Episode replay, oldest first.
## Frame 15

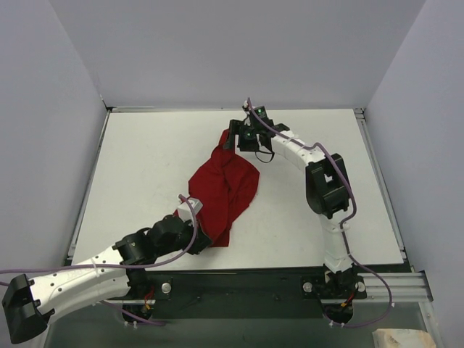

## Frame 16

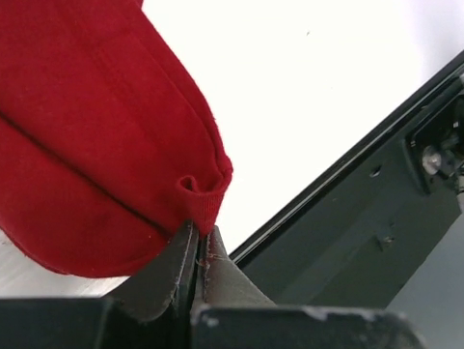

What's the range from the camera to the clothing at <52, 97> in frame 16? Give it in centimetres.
18.6 cm
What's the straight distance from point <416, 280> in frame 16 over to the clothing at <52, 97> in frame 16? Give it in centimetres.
37.6 cm
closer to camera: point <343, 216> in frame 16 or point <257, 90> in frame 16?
point <257, 90> in frame 16
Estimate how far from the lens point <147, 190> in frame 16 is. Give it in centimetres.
21.3 cm
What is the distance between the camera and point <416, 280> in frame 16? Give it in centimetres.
39.2 cm
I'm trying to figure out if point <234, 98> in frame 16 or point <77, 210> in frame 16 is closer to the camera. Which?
point <77, 210> in frame 16
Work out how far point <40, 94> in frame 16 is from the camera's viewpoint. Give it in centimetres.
18.3 cm
